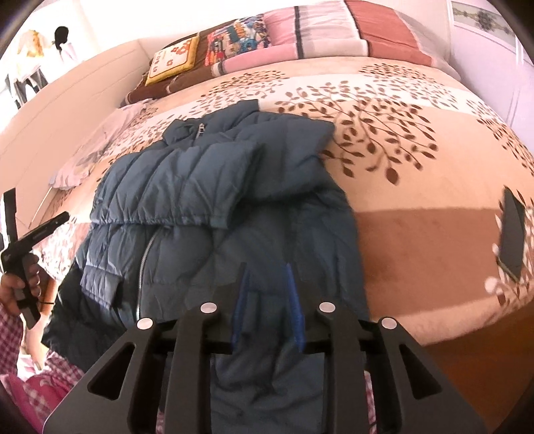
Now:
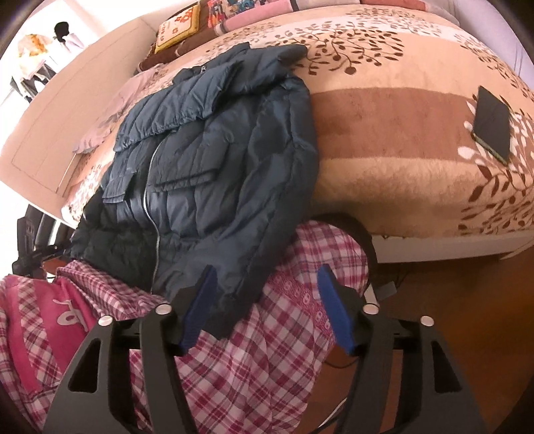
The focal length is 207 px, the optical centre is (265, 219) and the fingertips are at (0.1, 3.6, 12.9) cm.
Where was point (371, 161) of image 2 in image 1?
[416, 317]
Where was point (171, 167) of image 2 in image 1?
[175, 303]
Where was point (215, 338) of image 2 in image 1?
out of view
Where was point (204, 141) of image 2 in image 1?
[219, 275]
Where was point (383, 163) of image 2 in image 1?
[427, 318]
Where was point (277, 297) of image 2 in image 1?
out of view
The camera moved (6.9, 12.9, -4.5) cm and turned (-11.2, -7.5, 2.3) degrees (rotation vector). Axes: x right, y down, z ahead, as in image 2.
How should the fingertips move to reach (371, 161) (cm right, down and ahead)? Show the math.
Same point in image 1: (416, 317)
Lens distortion: too large to triangulate
Depth by eye ≈ 19.5 cm
Right of the camera ≈ 11.4 cm
Down from the camera ≈ -6.2 cm
From the fingertips = (right, down, depth) - fingertips = (11.4, -6.2, 19.5) - (0.1, 3.6, 12.9) = (11.3, -9.8, 6.6) cm
Between the fingers? no
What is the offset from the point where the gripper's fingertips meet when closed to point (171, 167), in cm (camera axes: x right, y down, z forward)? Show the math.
Same point in image 1: (175, 303)
Lens distortion: too large to triangulate
Depth by eye ≈ 26.8 cm
Right of the camera ≈ -13.6 cm
Down from the camera ≈ -7.4 cm
From the fingertips = (right, down, depth) - fingertips = (-13.6, -7.4, 26.8) - (0.1, 3.6, 12.9) = (-13.7, -11.0, 13.9) cm
Between the fingers? no
